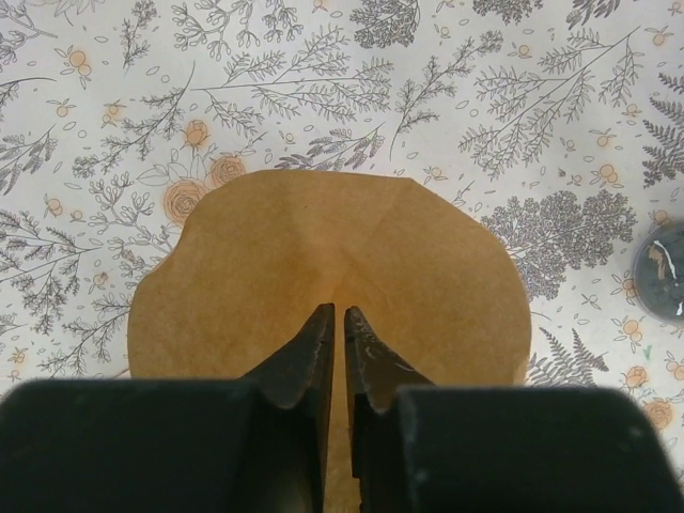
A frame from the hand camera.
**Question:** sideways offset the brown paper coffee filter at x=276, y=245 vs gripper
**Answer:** left 0.017 meters

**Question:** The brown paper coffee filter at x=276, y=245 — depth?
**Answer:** 0.120 meters

